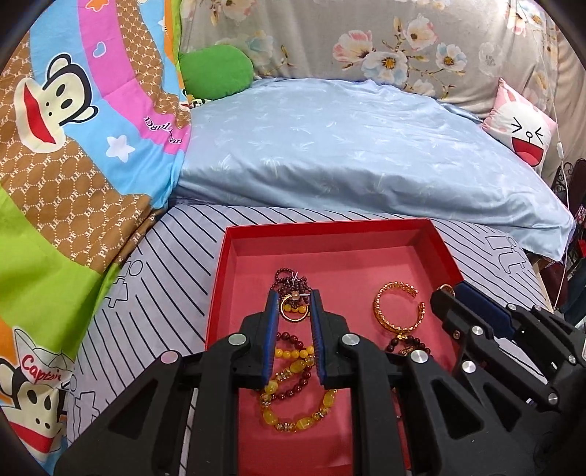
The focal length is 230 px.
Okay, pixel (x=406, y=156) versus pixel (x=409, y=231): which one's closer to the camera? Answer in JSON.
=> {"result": "pixel (x=409, y=231)"}
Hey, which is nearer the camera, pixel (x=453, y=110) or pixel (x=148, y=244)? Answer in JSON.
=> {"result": "pixel (x=148, y=244)"}
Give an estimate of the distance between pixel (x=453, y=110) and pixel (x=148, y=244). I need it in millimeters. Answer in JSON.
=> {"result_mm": 1251}
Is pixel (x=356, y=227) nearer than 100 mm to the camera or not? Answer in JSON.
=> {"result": false}
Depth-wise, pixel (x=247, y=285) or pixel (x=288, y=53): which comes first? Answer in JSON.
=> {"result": "pixel (x=247, y=285)"}
